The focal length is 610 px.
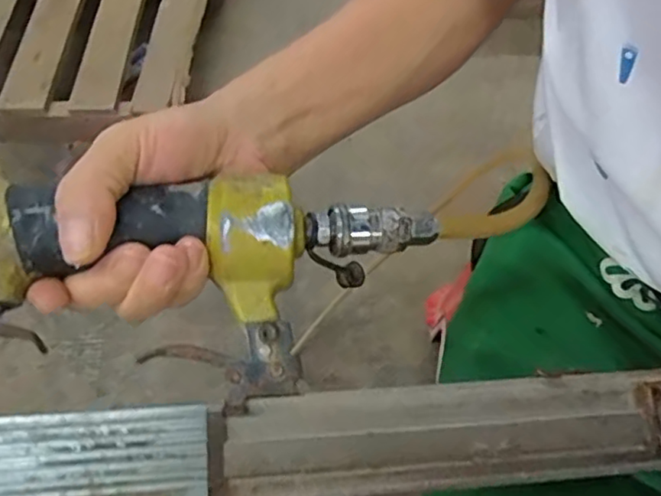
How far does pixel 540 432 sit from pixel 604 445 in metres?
0.03

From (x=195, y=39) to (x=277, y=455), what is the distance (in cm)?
115.8

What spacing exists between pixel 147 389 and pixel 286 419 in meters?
0.34

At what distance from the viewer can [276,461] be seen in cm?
23.6

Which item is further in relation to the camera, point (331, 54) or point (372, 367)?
point (372, 367)

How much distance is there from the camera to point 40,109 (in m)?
1.17

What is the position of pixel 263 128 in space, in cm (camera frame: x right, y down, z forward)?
(-3.3, -5.8, 29.0)

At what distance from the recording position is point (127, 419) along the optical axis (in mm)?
241

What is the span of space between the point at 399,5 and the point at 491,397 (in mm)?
217

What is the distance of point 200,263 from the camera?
245mm

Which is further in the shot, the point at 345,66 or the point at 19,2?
the point at 19,2

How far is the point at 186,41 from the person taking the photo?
3.987 ft

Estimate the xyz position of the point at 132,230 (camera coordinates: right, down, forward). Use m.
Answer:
(-0.082, -0.008, 0.244)

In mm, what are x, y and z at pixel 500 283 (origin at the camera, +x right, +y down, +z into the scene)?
(102, 21, 377)

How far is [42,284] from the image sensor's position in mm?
247

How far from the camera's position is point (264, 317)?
0.25m

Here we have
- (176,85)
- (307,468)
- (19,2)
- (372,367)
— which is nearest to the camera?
(307,468)

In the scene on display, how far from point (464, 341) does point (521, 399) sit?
0.12 m

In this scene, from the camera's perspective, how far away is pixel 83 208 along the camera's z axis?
0.23 m

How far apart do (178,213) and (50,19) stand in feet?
4.16

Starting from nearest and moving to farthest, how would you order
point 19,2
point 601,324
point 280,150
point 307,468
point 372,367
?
point 307,468 → point 280,150 → point 601,324 → point 372,367 → point 19,2

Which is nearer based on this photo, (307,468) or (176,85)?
(307,468)

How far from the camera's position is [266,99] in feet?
0.97
